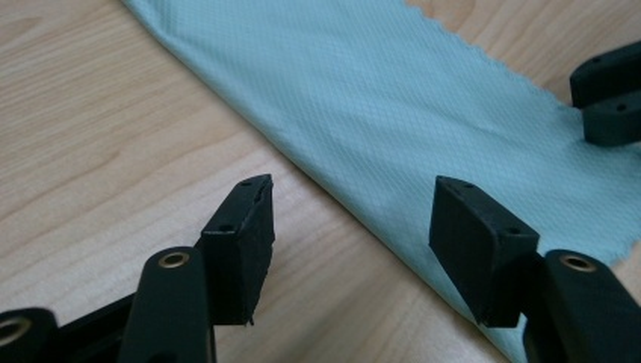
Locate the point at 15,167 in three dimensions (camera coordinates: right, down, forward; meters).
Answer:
(-0.114, -0.006, 0.122)

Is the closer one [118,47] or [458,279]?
[458,279]

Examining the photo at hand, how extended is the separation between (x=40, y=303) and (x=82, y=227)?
25 millimetres

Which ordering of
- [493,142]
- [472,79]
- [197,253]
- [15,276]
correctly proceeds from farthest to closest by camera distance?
[472,79]
[493,142]
[15,276]
[197,253]

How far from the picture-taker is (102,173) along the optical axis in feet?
0.41

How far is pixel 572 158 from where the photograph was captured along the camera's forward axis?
14.3 cm

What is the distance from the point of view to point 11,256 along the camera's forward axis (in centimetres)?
10.7

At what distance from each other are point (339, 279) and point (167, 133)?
0.09 metres

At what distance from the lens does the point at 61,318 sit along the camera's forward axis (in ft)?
0.33

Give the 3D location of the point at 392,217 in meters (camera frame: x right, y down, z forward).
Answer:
(0.026, 0.013, 0.119)

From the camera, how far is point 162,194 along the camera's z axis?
0.401ft

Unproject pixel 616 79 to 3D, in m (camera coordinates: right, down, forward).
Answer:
(0.131, -0.046, 0.145)

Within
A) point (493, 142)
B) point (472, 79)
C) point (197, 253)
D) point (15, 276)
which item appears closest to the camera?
point (197, 253)

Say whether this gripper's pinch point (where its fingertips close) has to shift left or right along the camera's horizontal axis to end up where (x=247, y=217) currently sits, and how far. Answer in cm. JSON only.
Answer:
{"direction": "left", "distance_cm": 2.6}

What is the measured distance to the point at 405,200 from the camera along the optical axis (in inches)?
4.43

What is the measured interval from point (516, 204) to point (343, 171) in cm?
6.3

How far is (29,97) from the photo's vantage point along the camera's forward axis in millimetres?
137

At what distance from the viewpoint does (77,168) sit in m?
0.12

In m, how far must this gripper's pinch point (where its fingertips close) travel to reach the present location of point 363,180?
0.02

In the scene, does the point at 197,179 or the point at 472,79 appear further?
the point at 472,79

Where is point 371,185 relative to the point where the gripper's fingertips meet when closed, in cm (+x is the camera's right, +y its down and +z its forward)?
(1.0, -0.6, 1.5)

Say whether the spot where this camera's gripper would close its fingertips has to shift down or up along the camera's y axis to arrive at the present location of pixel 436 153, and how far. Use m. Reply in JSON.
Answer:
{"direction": "up", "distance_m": 0.019}

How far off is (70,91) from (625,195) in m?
0.24

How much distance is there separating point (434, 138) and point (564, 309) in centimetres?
9.5

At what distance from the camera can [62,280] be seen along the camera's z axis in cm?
10.5

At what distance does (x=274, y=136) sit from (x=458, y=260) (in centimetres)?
8.5
